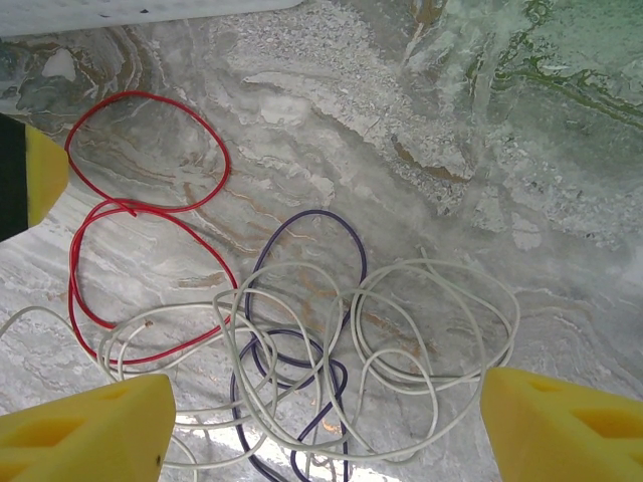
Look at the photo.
**Question:** Do I correct left or right to get aligned with the white perforated basket at x=23, y=17?
[a] right
[b] left
**Answer:** [b] left

**Question:** Going 12 centimeters along the direction the fingers point: short of the white perforated basket at x=23, y=17 still?
[a] Yes
[b] No
**Answer:** [a] Yes

**Question:** I'm the arm. In my wrist camera, how far is the white perforated basket at x=23, y=17 above or below where I'm pointing?
[a] down: 9.3 centimeters
[b] up: 9.3 centimeters
**Answer:** [b] up: 9.3 centimeters

